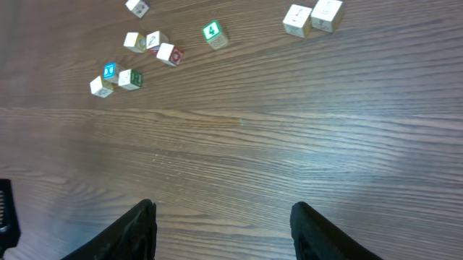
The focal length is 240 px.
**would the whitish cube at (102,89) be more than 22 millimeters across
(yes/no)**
Yes

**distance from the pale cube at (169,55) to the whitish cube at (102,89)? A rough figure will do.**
179 millimeters

